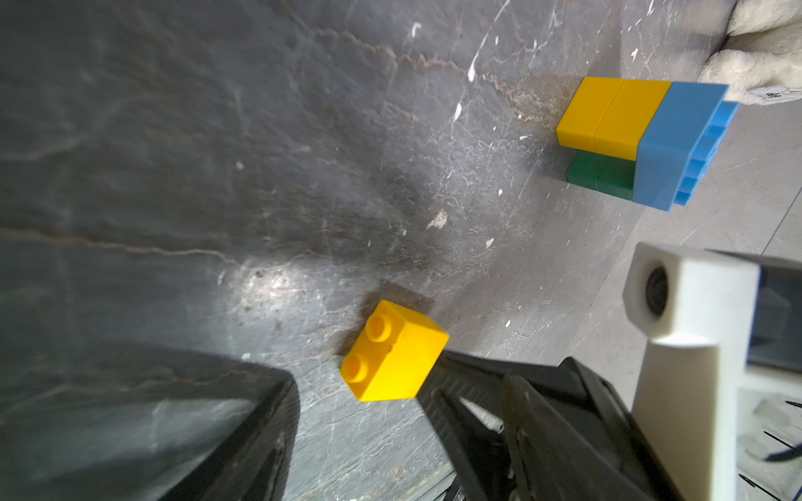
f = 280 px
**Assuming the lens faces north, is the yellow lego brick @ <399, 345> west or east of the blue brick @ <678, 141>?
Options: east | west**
west

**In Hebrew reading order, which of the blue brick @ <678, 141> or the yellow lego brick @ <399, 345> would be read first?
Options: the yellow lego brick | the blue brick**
the blue brick

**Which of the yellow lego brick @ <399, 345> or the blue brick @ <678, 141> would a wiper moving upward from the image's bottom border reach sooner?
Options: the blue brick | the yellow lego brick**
the yellow lego brick

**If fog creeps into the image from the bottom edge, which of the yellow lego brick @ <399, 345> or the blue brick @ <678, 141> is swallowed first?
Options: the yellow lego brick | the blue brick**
the yellow lego brick

